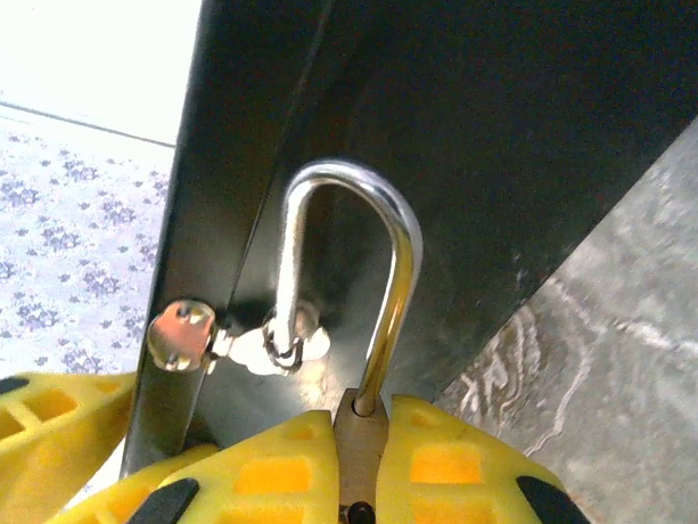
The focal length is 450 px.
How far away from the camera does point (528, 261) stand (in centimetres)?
10.0

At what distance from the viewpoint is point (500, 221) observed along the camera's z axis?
0.292 feet

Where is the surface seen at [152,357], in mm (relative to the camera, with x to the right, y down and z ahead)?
(-46, 22, 103)

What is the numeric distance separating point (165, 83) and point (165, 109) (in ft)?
0.18

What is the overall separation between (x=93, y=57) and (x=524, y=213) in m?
0.66

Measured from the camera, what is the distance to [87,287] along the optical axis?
2.064ft

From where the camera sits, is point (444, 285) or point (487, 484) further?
point (444, 285)

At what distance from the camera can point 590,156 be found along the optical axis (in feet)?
0.27

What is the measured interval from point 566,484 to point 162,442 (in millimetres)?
103

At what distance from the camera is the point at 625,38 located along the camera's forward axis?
70 millimetres

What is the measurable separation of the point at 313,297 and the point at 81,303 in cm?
64.1

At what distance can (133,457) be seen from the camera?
5.04 inches

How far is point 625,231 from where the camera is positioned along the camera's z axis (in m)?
0.09

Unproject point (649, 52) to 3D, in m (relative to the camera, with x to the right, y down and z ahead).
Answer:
(0.049, -0.034, 0.072)

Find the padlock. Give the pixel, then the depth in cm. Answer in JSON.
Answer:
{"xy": [404, 261], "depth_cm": 6.8}

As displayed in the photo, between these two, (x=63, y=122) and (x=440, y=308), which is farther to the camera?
(x=63, y=122)

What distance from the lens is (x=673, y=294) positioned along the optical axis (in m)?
0.08

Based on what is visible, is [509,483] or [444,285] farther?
[444,285]
